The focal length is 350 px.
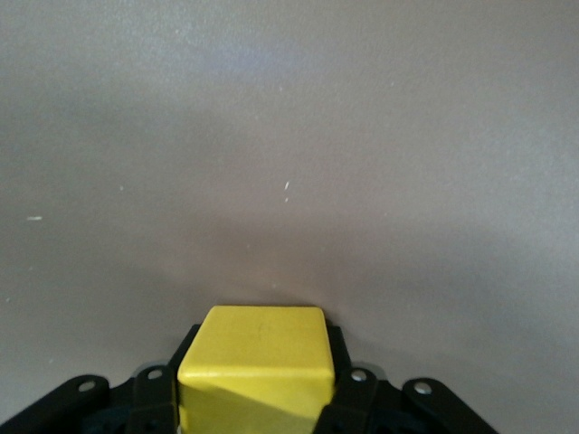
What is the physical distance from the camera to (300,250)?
0.15 m

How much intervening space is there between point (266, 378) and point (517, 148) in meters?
0.13

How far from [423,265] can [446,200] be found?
29 millimetres

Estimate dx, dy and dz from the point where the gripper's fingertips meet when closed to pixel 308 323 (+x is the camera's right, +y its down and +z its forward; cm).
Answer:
(1.7, -1.9, -2.6)

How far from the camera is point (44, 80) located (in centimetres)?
14.1

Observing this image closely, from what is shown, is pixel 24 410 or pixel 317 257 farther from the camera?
pixel 317 257

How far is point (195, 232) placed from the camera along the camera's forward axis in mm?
150

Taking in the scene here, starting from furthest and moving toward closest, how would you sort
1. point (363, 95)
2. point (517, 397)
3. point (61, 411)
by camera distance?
point (517, 397)
point (363, 95)
point (61, 411)

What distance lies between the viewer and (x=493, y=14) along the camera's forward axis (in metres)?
0.13

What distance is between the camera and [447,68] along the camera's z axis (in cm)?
13.4

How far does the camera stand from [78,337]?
162 millimetres

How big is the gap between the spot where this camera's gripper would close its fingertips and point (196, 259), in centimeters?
5.3

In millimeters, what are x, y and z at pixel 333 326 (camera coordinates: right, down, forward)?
(18, 47, 152)

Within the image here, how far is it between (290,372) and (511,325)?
10.5 centimetres

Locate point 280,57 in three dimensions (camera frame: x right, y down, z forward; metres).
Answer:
(-0.004, -0.063, 0.136)

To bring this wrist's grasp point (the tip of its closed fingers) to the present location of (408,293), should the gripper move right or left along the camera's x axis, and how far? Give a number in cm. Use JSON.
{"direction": "right", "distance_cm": 6.1}

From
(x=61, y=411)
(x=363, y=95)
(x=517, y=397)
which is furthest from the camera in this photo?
(x=517, y=397)

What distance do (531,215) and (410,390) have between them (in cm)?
8.9

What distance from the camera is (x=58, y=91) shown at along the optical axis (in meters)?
0.14

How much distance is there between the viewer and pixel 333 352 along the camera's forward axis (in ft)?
0.44

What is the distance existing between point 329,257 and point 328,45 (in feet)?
0.28

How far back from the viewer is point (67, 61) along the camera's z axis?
0.458 ft

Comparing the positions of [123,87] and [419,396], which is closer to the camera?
[419,396]

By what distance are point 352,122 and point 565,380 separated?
0.15 metres

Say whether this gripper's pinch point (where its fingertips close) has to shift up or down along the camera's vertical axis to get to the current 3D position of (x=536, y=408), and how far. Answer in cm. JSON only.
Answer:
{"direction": "down", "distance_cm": 2.7}

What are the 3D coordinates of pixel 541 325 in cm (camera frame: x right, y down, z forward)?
(10.9, 4.7, 15.1)

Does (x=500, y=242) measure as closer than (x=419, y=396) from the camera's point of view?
No
